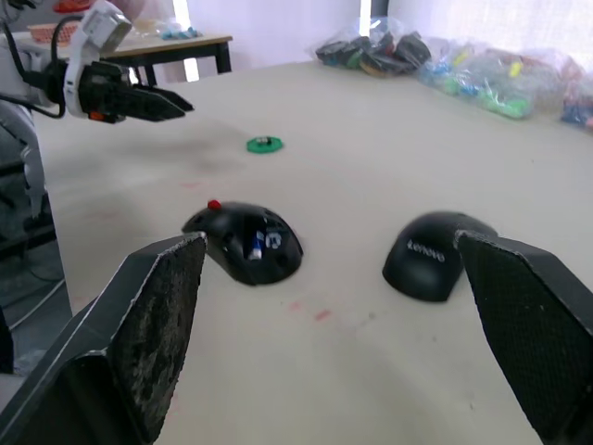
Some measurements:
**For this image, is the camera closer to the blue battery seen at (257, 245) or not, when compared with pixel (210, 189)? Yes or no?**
Yes.

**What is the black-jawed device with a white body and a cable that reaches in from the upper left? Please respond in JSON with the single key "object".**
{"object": "robot gripper"}

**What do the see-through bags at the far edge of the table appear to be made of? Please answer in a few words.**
Clear plastic

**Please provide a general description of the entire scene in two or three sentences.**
A pale tabletop holds two rounded black objects, one of which bears the word Lenovo, along with a small green disc farther back. Dark gripper fingers frame the view on both sides, and another robotic arm extends in from the upper left. Transparent bags of assorted items lie along the far edge of the table.

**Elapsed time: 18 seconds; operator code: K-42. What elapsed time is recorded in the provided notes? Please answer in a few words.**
18 seconds

